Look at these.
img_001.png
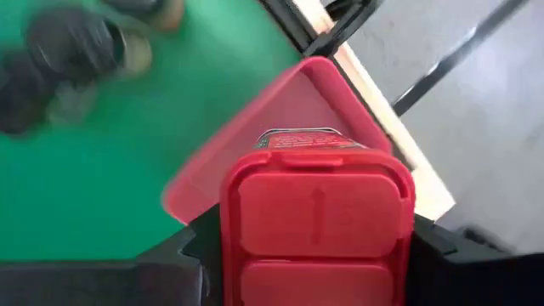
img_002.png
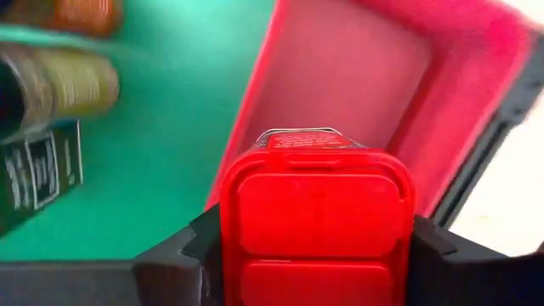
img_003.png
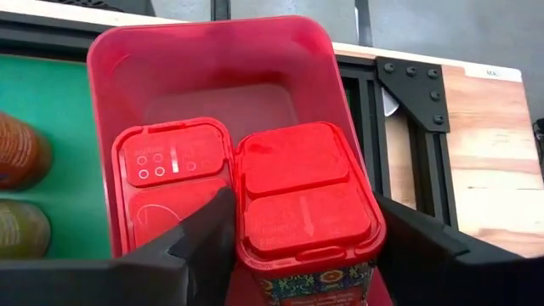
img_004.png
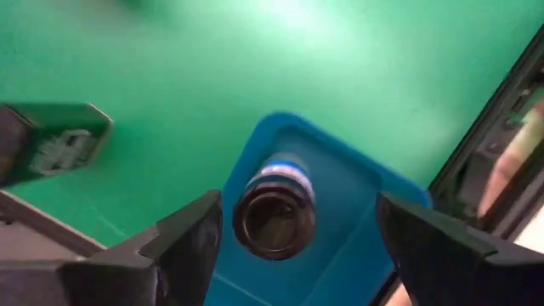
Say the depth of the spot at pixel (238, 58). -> Maybe 24.0 cm.
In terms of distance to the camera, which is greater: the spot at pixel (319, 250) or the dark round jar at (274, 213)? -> Farther: the spot at pixel (319, 250)
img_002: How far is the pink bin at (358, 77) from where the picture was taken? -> Its depth is about 21.0 cm.
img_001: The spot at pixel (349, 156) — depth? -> Looks like 6.9 cm.
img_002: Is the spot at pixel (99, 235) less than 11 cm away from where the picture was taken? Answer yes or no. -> no
